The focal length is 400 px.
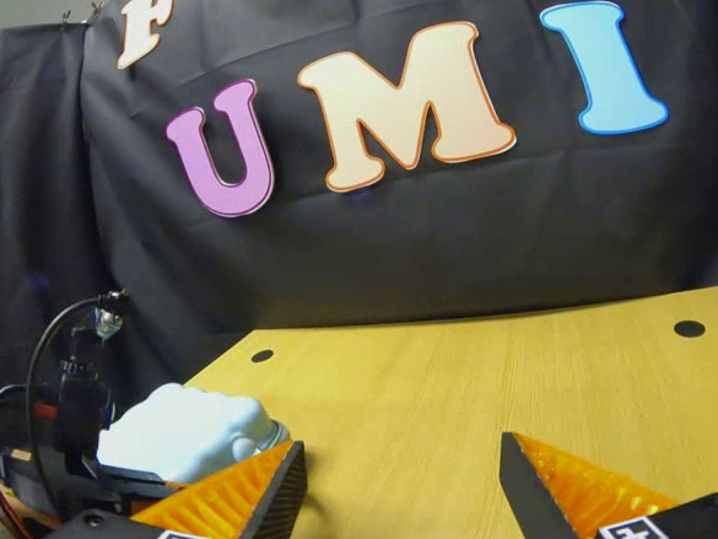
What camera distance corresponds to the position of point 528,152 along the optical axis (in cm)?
61.4

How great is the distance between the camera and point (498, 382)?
0.551 metres

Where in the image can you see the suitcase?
(182, 431)

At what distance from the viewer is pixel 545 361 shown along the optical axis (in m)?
0.565

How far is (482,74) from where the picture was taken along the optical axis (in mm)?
593

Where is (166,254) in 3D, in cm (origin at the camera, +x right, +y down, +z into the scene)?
(-50.2, -4.4, 93.5)

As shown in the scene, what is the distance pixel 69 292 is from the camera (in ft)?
2.762

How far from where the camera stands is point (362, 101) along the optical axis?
0.673 metres

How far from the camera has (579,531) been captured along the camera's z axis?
0.070 metres

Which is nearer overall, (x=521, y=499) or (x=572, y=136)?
(x=521, y=499)

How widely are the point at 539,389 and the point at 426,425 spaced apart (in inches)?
6.92

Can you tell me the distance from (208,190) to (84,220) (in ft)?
1.525

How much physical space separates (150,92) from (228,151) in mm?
346

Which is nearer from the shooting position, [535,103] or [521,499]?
[521,499]

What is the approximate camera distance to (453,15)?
1.874 feet

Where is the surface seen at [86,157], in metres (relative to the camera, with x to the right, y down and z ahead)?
(-0.825, -0.375, 0.923)

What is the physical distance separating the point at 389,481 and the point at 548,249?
1.716ft

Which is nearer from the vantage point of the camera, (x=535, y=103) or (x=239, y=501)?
(x=239, y=501)
